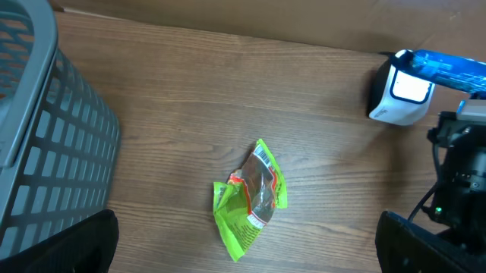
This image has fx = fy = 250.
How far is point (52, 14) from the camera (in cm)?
23.2
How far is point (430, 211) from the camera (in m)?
0.348
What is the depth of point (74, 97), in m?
0.297
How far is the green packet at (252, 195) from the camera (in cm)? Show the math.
Real size ≈ 14.7 cm
Endpoints: (219, 228), (280, 169)
Apparent size = sqrt((280 - 219)^2 + (228 - 169)^2) = 85 px
Distance from the camera = focal length * real size / apparent size = 250 * 14.7 / 85 = 43.2 cm
